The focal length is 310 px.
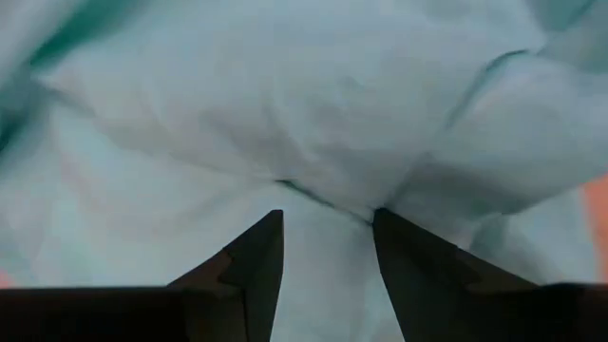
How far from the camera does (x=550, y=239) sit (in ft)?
0.324

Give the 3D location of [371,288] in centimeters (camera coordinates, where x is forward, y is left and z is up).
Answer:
(13.0, -2.9, -4.9)

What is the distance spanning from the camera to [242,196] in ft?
0.508

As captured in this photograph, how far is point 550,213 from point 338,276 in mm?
80

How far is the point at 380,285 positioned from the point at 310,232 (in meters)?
0.037

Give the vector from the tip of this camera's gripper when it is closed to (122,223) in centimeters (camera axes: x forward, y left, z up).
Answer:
(6.3, 11.3, -1.0)

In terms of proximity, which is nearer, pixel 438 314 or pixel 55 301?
pixel 55 301

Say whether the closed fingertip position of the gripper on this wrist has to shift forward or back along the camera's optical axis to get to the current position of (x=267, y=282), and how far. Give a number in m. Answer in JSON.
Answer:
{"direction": "back", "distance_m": 0.035}

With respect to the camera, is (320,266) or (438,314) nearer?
(438,314)

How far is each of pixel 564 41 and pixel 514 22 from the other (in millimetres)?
15

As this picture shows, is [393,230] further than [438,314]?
Yes

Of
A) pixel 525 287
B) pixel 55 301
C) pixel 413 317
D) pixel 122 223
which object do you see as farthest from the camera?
pixel 122 223

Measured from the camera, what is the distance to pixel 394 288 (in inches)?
3.46

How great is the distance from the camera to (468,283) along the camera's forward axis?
0.190ft

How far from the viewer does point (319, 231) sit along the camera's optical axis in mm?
138

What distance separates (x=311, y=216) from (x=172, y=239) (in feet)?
0.259

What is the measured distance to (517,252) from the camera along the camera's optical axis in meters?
0.102

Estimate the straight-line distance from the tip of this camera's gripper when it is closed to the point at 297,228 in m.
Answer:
0.035

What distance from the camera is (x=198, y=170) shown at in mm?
163

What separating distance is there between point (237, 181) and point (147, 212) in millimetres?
56

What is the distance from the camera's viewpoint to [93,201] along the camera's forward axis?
0.583 ft

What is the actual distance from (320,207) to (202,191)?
0.064 meters

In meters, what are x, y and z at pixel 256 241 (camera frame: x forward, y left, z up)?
(0.076, 0.012, -0.017)

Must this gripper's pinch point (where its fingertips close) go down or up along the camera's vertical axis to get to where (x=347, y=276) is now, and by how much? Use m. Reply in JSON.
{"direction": "down", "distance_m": 0.027}

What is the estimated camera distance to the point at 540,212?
101mm

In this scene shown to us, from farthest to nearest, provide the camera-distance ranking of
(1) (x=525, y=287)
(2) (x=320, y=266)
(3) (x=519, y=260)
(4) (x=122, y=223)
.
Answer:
(4) (x=122, y=223) > (2) (x=320, y=266) > (3) (x=519, y=260) > (1) (x=525, y=287)

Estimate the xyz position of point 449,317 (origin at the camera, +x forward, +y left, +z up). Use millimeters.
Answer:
(62, -29, -29)
